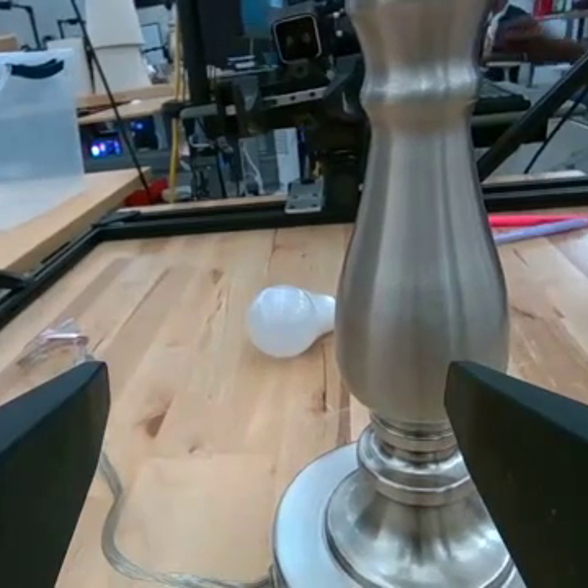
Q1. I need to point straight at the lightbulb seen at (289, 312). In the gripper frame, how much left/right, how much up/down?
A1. right 1 in; down 4 in

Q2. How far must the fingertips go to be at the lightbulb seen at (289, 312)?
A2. 12 in

